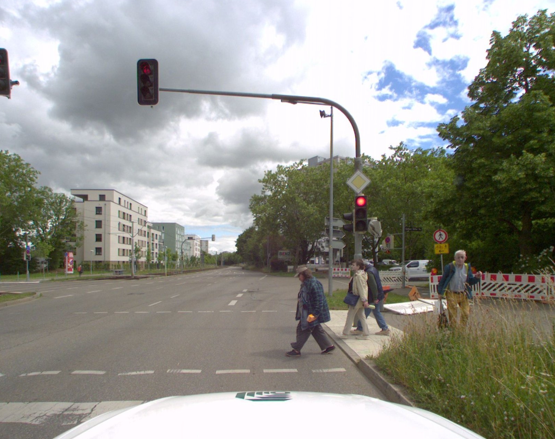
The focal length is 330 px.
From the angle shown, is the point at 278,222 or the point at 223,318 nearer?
the point at 223,318

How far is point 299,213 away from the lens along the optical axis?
148ft

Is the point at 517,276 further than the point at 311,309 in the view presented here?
Yes

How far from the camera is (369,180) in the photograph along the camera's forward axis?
8.17 metres

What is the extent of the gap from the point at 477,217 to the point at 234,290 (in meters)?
14.3

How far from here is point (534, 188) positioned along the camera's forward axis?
1327 centimetres

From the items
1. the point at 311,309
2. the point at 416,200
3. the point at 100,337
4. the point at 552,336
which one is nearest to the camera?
the point at 552,336

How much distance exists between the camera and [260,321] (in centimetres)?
889

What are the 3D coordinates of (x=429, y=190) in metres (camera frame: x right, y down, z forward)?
(8.40, -1.48, 19.59)

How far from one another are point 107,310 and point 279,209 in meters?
34.1

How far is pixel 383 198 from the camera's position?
35407mm

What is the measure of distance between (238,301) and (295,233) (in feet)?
123

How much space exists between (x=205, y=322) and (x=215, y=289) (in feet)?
38.8

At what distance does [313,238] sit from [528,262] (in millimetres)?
30073

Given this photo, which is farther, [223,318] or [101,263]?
[101,263]

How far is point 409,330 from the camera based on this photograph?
4.25m

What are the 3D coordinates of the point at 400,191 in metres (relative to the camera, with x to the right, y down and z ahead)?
(11.66, -2.52, 33.49)

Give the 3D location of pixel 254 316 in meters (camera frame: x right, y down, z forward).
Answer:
(-0.72, 2.87, 9.70)

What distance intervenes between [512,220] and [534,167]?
432cm

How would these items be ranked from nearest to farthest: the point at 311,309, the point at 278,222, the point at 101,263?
the point at 311,309 < the point at 278,222 < the point at 101,263

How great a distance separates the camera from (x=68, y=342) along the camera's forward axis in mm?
6284

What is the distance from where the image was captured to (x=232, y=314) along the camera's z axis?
9.96 m

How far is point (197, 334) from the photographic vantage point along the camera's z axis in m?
7.07
